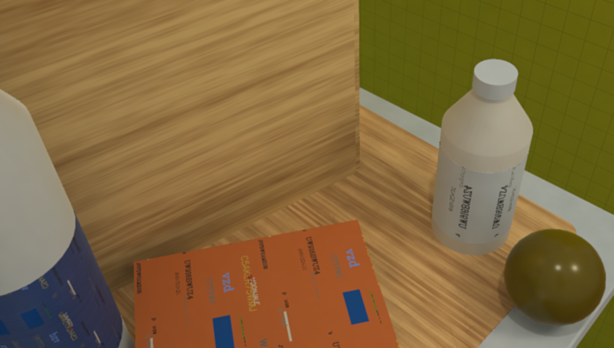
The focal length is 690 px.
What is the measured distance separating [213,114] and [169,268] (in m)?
0.129

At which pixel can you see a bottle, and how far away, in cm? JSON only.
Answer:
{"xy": [481, 162], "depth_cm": 50.1}

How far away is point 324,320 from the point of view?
503mm

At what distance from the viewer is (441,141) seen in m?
0.527

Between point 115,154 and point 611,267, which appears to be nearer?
point 115,154

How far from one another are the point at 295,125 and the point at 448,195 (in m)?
0.136

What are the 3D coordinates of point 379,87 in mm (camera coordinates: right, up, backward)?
(115, 139, -1102)

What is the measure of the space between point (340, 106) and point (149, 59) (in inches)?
7.34

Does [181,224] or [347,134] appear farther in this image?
[347,134]

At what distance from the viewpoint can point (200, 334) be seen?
1.645 ft

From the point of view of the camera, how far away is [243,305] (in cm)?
51.7

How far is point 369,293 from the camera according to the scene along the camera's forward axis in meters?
0.517

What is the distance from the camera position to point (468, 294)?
1.804 feet

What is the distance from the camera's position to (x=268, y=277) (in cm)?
53.4

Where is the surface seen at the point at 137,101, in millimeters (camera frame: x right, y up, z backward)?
(-116, 50, -470)

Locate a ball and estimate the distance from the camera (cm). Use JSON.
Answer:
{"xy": [554, 277], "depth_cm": 48.0}

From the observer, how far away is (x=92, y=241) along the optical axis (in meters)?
0.526

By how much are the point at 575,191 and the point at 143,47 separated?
2.265 feet

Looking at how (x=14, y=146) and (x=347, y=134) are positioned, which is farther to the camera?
(x=347, y=134)
